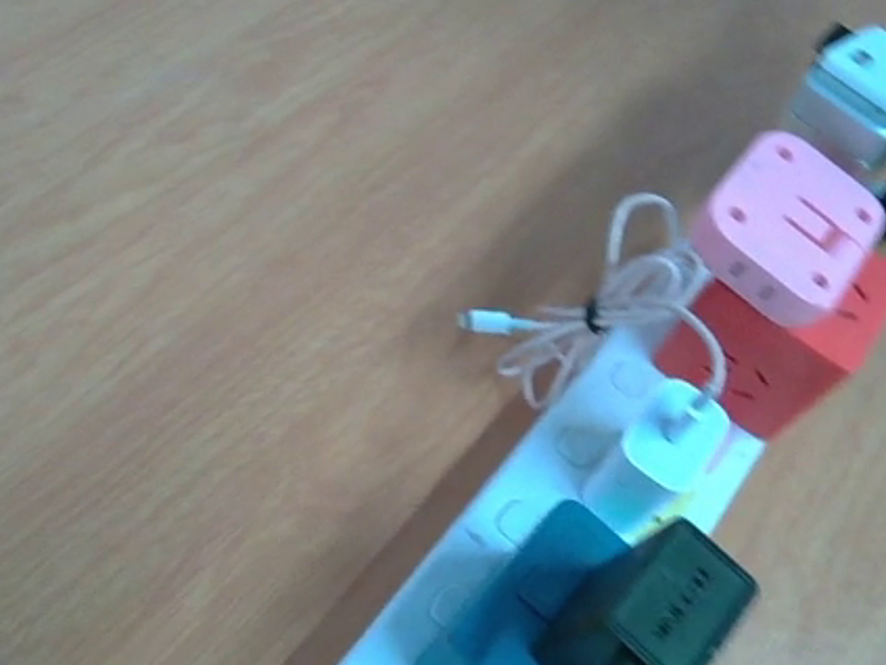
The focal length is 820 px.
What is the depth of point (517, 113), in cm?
44.0
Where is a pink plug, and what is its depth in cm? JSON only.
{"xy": [786, 228], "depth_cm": 28.0}
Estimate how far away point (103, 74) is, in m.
0.412
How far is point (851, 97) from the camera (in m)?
0.299
